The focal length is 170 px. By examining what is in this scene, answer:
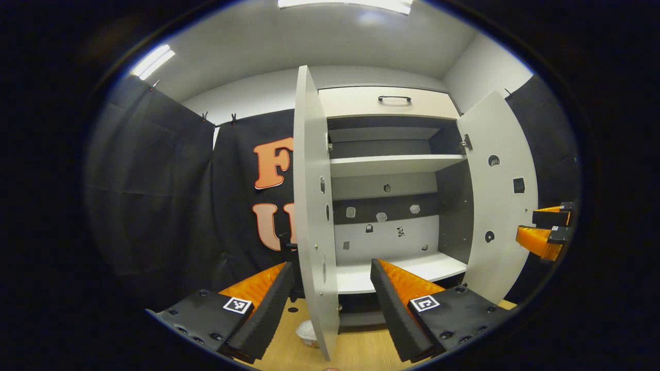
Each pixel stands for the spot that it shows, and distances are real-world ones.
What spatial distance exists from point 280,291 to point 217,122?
1562 mm

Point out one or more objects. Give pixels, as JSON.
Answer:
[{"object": "bright ceiling panel", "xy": [344, 4]}]

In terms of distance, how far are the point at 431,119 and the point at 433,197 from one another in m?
0.405

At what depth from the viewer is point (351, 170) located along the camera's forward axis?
0.575m

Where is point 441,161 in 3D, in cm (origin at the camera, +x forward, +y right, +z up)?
(48.0, 39.6, 10.5)

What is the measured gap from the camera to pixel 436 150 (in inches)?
24.49

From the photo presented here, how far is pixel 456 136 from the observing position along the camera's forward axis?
1.501 feet

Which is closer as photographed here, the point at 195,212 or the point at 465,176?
the point at 465,176

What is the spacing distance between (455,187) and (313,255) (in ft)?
2.038

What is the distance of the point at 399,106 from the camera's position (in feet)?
1.466

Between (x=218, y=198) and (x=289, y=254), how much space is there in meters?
0.546

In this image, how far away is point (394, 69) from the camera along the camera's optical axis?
1355 mm

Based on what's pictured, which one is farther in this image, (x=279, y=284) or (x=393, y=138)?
(x=393, y=138)

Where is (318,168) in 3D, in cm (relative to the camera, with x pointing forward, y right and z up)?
(27.2, -1.9, 3.7)

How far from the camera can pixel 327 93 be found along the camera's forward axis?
18.73 inches

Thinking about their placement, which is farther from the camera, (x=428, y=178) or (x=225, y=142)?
(x=225, y=142)

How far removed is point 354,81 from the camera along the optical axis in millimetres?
1373

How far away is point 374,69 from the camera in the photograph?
1.389m
